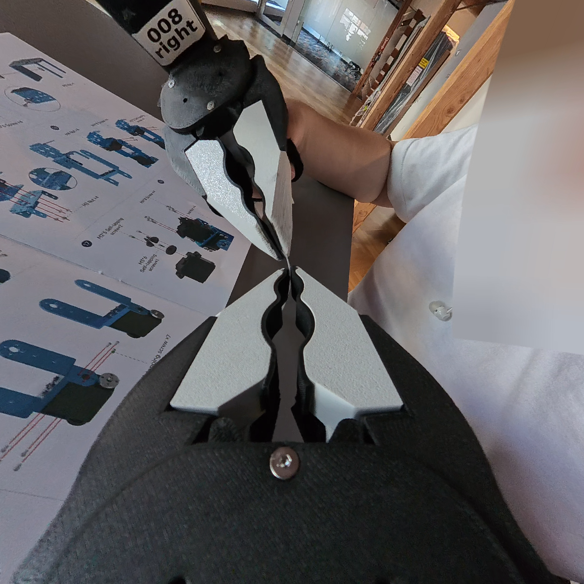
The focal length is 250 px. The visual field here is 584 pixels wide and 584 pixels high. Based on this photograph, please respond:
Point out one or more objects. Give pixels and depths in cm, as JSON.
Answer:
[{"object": "large printed assembly sheet", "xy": [95, 227], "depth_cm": 16.8}, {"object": "white shirt", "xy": [420, 278], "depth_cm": 25.7}, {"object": "dark table", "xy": [319, 227], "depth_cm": 30.6}]

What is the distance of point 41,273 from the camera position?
134 millimetres

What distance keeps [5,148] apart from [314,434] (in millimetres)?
286

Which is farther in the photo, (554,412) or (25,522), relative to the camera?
(554,412)

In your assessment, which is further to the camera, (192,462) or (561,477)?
(561,477)

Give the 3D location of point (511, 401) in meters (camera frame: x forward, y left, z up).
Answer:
(0.177, -0.159, -0.079)

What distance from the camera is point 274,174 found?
0.500 feet

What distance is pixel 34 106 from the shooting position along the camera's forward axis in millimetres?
204

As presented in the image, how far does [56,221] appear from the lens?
0.518ft

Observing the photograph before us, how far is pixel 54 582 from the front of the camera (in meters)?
0.037

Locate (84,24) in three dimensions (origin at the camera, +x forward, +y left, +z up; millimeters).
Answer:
(317, 269, 346)

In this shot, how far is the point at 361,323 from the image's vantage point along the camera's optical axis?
0.092 meters

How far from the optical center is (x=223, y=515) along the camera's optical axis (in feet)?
0.143

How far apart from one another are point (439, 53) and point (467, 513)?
6249 millimetres

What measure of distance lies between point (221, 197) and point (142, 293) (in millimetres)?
80

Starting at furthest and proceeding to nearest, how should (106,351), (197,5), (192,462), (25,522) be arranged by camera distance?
1. (197,5)
2. (106,351)
3. (25,522)
4. (192,462)

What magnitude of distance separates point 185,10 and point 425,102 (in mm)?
6129

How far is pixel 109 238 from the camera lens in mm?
168
